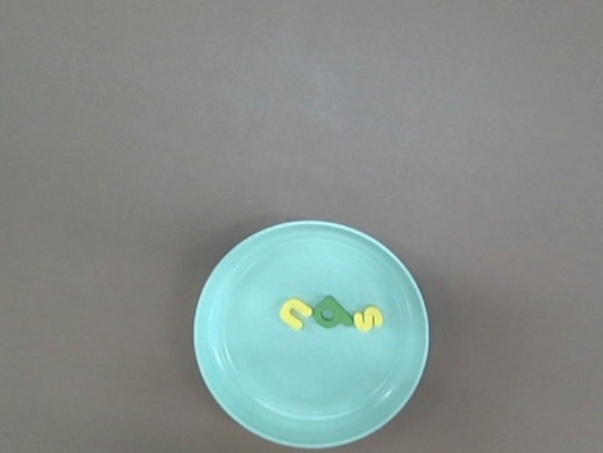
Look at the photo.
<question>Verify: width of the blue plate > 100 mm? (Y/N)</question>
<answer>Y</answer>
